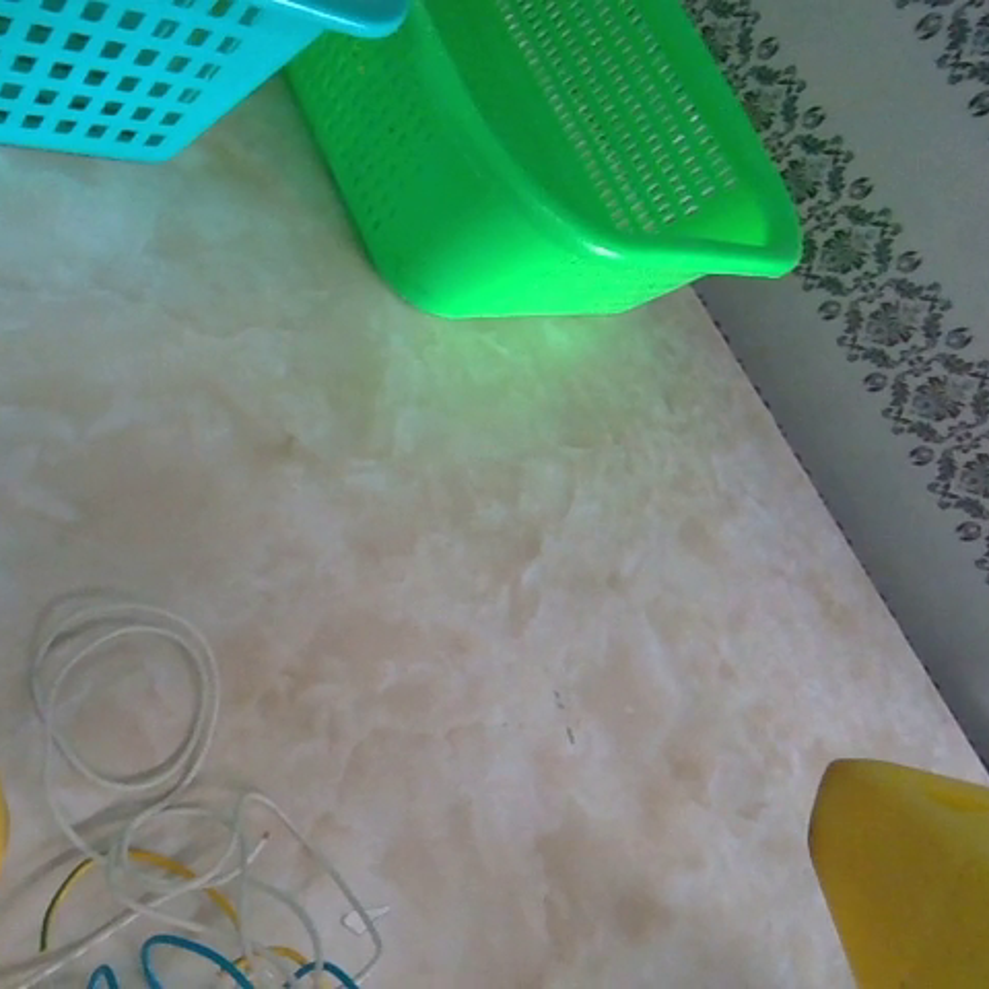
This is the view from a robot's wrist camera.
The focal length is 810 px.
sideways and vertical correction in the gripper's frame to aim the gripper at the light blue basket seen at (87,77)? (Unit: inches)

Left 3.9in, up 3.2in.

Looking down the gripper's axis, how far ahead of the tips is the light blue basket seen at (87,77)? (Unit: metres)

About 0.208m.

